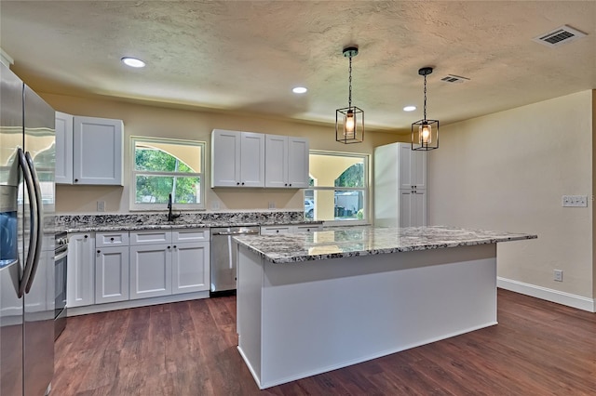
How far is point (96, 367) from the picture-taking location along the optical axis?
2238mm

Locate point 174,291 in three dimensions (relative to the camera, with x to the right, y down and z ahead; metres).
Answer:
(-1.40, 1.06, 3.60)

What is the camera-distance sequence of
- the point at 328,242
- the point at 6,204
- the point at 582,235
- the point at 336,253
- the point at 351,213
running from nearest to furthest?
1. the point at 6,204
2. the point at 336,253
3. the point at 328,242
4. the point at 582,235
5. the point at 351,213

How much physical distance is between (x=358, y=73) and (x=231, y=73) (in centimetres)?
120

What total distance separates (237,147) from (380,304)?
2.75 meters

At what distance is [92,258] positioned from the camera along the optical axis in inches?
129

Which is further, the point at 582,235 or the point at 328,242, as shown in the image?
the point at 582,235

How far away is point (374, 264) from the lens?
93.0 inches

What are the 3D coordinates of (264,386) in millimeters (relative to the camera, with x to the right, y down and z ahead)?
(-215, 1192, 2002)

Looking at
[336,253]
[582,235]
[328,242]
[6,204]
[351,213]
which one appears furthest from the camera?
[351,213]

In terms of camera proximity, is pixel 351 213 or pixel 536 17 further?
pixel 351 213

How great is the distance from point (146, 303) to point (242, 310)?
171 centimetres

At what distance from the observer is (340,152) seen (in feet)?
17.6

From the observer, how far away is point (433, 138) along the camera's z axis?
502 centimetres

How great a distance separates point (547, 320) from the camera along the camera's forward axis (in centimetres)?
312

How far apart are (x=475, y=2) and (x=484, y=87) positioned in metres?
1.73

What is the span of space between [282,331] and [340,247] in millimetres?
659

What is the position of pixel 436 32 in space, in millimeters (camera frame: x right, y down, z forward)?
(976, -1173, 2234)

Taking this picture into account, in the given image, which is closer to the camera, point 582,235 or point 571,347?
point 571,347

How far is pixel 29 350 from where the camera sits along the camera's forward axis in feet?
5.06

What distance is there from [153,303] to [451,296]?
307 centimetres

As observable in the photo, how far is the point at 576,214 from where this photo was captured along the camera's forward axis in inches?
138

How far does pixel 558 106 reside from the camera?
365 centimetres
